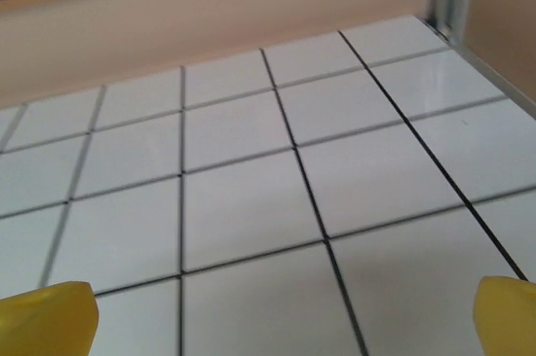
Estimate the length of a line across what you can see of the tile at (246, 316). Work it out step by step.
Actual size ≈ 9.7 cm
Opposite edges: (184, 316), (347, 316)
Apparent size = 347 - 184 = 163 px
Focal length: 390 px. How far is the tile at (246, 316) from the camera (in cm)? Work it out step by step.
Depth = focal length · actual size / apparent size = 390 · 9.7 / 163 = 23.2 cm
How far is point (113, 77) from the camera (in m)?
0.498
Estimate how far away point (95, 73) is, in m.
0.493
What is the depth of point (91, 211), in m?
0.314
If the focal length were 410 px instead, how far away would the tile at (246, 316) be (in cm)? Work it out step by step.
Depth = focal length · actual size / apparent size = 410 · 9.7 / 163 = 24.4 cm
